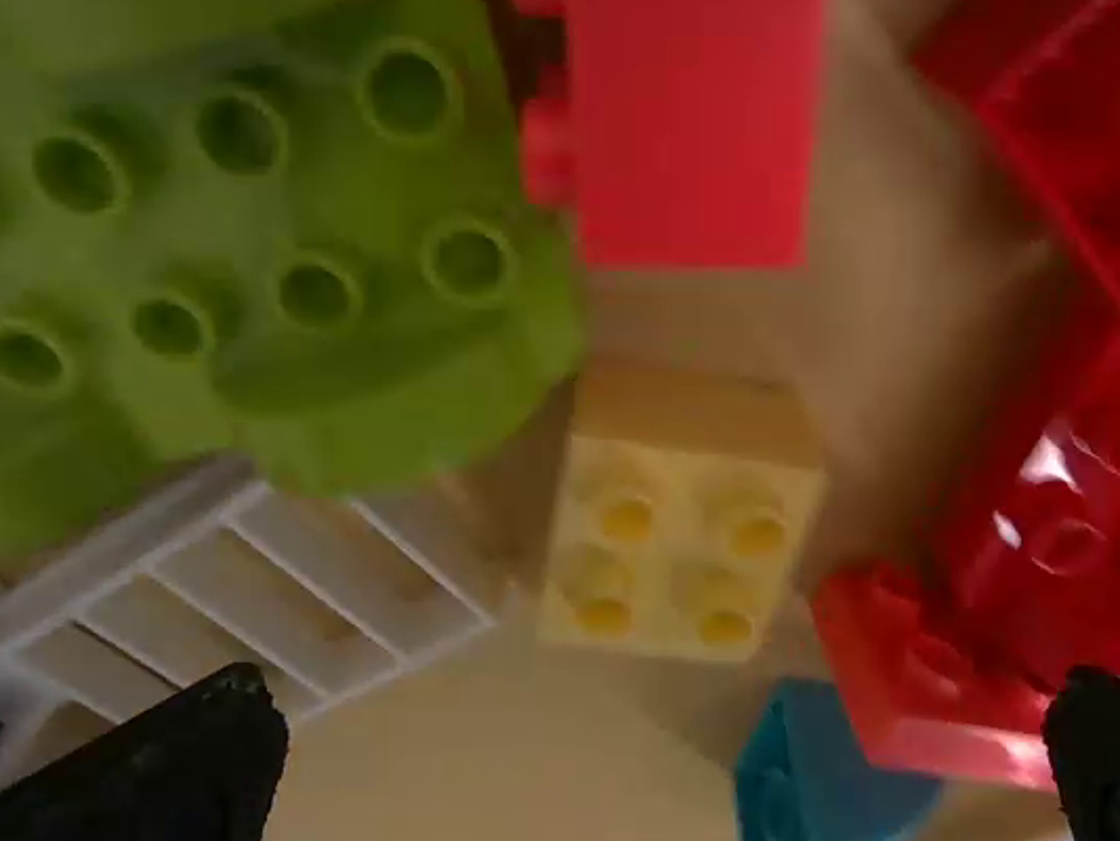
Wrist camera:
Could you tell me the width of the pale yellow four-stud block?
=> The real width of the pale yellow four-stud block is roughly 3.2 centimeters.
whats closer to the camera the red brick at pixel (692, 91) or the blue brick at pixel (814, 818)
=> Of the red brick at pixel (692, 91) and the blue brick at pixel (814, 818), nearest the camera position is the red brick.
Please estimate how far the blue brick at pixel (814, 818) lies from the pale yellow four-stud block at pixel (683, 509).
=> A straight line from the blue brick at pixel (814, 818) to the pale yellow four-stud block would be 6.6 centimeters long.
